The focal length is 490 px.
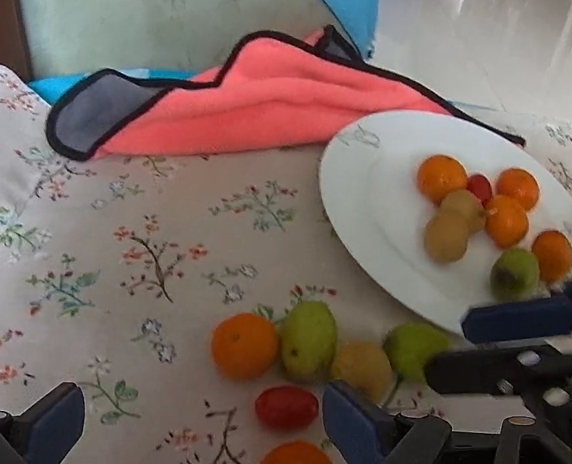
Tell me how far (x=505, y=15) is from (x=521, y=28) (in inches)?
4.27

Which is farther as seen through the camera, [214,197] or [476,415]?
[214,197]

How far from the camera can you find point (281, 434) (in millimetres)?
203

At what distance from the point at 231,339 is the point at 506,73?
1.367 metres

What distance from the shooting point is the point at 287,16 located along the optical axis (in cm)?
39.0

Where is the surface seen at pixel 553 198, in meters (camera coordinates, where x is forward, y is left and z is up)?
(0.335, -0.203, 0.028)

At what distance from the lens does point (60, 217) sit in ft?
0.908

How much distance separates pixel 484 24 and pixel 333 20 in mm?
1465

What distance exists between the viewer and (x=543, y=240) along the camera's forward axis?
277mm

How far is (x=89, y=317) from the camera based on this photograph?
227mm

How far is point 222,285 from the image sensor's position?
254 mm

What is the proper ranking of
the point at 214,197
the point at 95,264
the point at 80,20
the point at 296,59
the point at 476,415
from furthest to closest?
1. the point at 80,20
2. the point at 296,59
3. the point at 214,197
4. the point at 95,264
5. the point at 476,415

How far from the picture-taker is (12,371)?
0.201m

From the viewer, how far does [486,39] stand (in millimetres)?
1440

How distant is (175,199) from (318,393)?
5.77 inches

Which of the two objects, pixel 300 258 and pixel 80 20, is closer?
pixel 300 258

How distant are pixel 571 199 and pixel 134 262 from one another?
1.028 feet

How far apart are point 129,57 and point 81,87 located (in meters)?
0.111

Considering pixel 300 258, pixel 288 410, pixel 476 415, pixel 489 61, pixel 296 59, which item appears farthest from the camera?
pixel 489 61

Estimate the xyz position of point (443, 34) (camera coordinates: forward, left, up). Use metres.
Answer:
(1.390, -0.501, 0.607)

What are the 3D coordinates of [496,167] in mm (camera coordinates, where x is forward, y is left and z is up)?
(353, -162, 51)

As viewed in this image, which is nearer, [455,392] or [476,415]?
[455,392]

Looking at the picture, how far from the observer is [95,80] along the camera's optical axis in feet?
1.046
